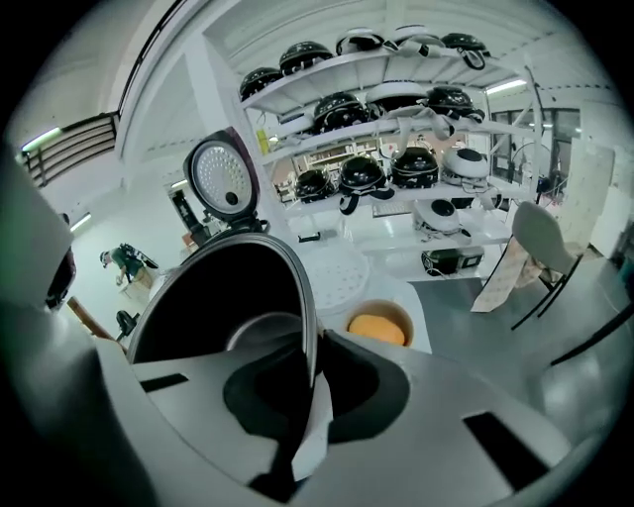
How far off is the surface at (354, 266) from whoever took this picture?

0.428 m

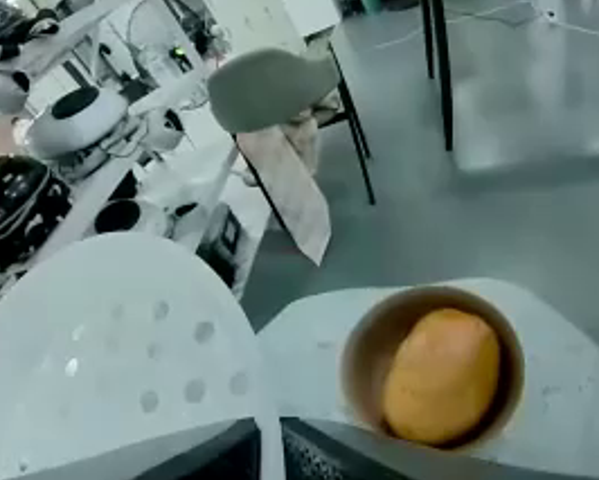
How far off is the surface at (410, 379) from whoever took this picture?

0.201 m

